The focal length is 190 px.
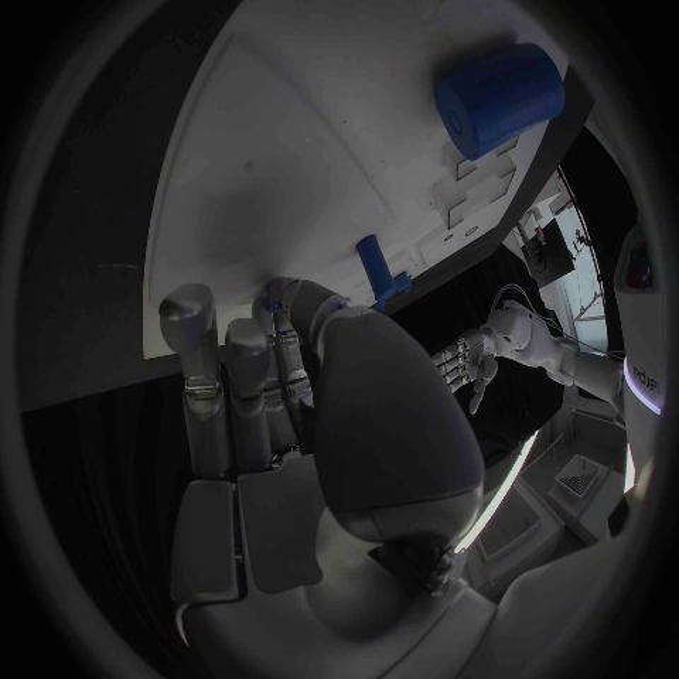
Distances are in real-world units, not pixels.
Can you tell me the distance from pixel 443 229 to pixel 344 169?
0.565 ft

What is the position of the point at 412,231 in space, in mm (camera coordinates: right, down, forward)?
(78, -87, 169)

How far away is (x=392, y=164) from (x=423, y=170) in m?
0.029

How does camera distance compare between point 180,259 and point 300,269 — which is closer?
point 180,259

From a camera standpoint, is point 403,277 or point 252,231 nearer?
point 252,231

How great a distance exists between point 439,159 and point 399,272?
0.166 meters

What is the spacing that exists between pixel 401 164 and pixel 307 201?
61mm

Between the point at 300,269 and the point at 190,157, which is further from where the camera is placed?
the point at 300,269

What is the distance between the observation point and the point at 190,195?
45mm

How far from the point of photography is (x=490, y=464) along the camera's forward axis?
995 millimetres

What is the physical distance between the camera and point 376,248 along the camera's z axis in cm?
12.6

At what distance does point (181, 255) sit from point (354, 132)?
8.5 centimetres

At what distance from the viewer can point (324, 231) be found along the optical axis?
10.1 centimetres

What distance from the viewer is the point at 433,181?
111 mm

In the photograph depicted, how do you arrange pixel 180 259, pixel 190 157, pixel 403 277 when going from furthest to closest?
1. pixel 403 277
2. pixel 180 259
3. pixel 190 157

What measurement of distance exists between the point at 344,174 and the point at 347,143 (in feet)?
0.043

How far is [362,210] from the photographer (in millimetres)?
98

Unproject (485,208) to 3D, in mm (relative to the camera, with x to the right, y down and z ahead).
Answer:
(179, -124, 162)

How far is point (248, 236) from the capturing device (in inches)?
3.06

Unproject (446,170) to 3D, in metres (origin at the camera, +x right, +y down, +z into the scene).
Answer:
(0.081, -0.098, 0.103)

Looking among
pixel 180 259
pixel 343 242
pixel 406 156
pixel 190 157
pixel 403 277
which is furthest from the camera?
pixel 403 277

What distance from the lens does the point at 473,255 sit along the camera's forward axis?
41.6cm

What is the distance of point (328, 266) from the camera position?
141 mm
